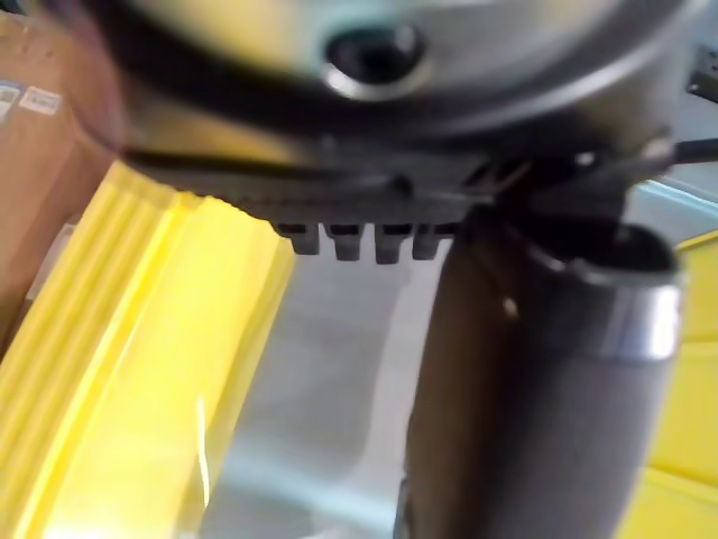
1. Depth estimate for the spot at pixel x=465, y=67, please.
1.6 inches
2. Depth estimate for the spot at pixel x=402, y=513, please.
3.0 inches
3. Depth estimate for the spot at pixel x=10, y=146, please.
14.6 inches
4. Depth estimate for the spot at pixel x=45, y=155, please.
14.7 inches
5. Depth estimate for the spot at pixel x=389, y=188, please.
2.2 inches
